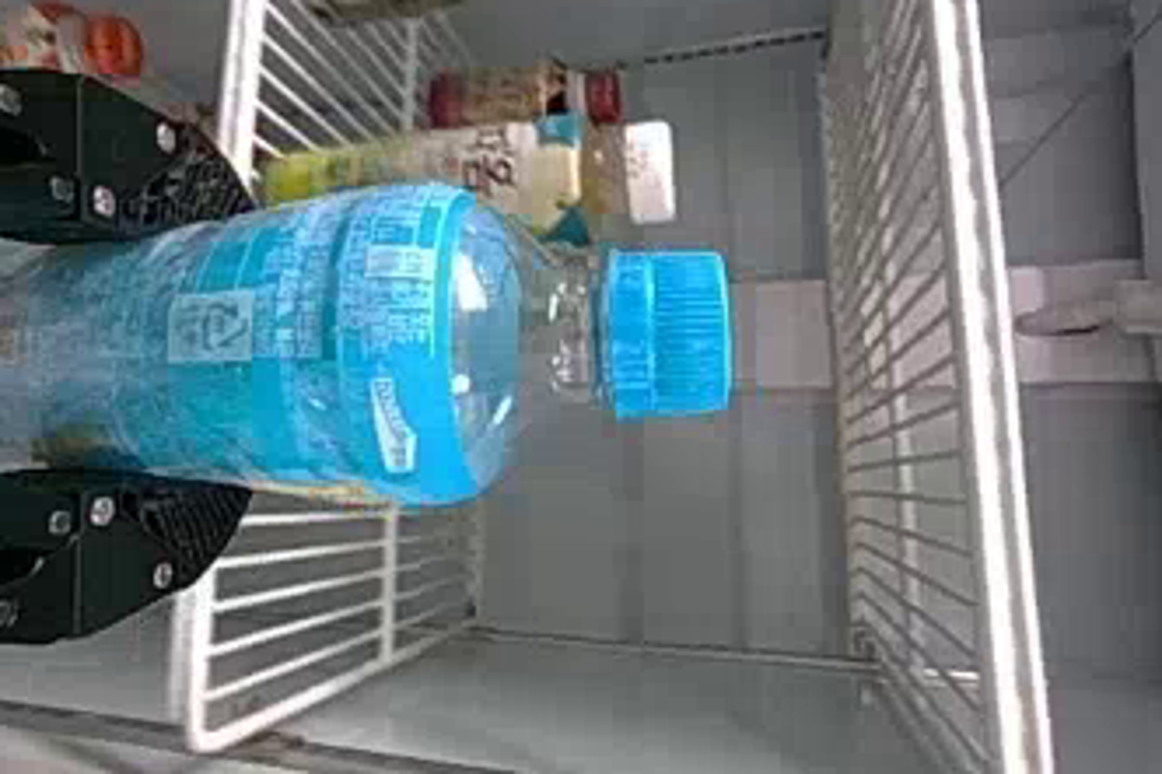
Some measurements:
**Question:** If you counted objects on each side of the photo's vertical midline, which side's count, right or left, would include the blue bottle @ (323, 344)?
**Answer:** left

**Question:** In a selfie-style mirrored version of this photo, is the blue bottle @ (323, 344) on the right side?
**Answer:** yes

